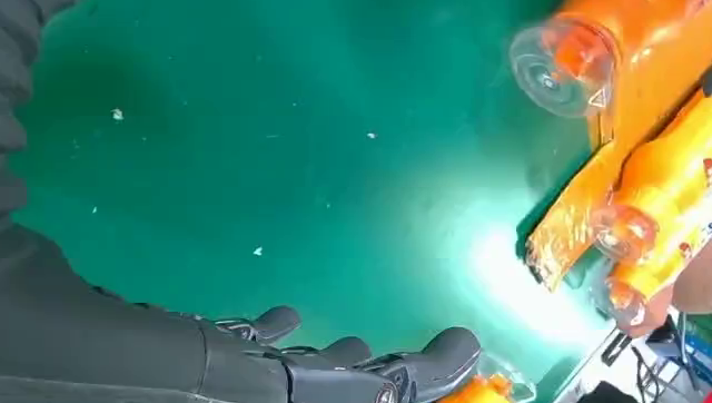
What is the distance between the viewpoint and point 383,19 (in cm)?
23.4

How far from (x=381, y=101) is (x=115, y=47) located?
0.130 meters

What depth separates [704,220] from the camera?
504mm

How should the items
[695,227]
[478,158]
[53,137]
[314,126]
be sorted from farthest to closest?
[695,227], [478,158], [314,126], [53,137]

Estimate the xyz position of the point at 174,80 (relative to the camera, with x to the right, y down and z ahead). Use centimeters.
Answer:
(-7.0, -4.6, 18.7)

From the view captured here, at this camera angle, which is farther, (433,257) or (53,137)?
(433,257)

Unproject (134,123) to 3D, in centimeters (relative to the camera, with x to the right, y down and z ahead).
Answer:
(-8.5, -3.0, 18.5)

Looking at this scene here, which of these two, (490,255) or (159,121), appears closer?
(159,121)

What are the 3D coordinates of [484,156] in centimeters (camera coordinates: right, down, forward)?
(8.9, -3.1, 33.5)

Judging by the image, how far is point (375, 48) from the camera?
0.783 feet

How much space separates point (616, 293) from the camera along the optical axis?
0.544 meters

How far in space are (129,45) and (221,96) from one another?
0.040 metres

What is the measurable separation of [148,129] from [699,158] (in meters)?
0.439

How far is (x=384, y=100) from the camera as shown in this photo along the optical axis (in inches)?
10.11

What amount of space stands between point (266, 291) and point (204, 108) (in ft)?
0.363

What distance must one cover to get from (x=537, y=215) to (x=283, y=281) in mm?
255

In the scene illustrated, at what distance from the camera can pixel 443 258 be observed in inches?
14.21

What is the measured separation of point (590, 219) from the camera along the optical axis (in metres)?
0.468

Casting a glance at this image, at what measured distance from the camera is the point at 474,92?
29.8cm

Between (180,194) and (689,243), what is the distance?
0.530 meters

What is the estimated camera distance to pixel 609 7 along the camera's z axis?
0.853 ft

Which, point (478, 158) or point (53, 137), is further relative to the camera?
point (478, 158)

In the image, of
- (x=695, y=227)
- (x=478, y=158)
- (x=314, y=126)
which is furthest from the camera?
(x=695, y=227)
